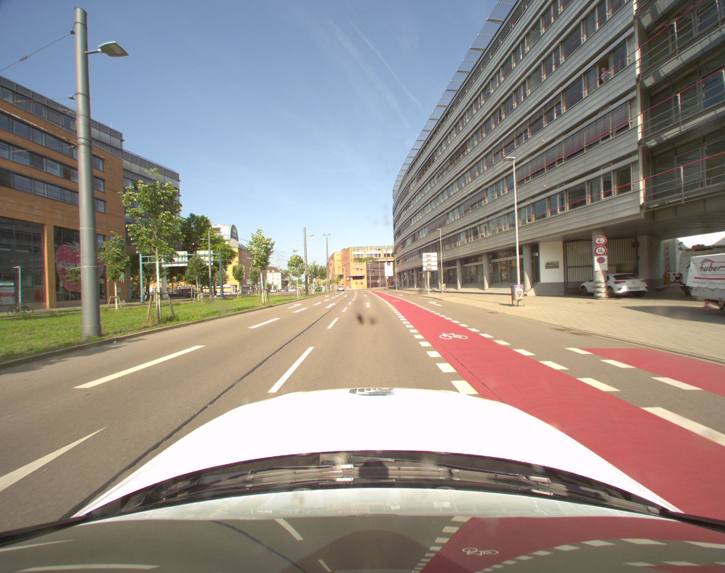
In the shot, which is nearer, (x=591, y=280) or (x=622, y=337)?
(x=622, y=337)

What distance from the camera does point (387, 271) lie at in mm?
77148

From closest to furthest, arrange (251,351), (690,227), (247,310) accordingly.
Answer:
(251,351) → (247,310) → (690,227)

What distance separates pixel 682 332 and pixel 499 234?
19278mm

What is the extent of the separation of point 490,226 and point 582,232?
7.63 metres

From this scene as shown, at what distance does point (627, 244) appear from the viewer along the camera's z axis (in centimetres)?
2041

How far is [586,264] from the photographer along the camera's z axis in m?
21.2

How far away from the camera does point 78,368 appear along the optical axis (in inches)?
202

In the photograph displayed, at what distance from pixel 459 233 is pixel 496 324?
989 inches

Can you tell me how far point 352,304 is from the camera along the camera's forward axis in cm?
2079

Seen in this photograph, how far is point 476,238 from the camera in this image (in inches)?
1288

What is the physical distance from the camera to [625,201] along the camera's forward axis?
47.5 ft

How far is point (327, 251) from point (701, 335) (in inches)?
2513

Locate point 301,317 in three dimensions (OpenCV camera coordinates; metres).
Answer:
(-3.17, 1.54, 12.94)

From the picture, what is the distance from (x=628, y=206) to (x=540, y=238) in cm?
618

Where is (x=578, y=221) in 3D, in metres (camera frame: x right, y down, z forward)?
(13.46, -4.02, 17.32)

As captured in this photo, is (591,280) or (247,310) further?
(591,280)

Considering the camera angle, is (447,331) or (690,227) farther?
(690,227)

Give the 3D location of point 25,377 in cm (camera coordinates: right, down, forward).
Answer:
(-586, 156, 465)

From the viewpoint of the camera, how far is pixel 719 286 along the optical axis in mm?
8738

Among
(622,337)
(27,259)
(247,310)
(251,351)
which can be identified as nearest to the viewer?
(251,351)

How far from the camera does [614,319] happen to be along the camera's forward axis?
31.6 ft

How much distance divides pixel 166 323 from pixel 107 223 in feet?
151
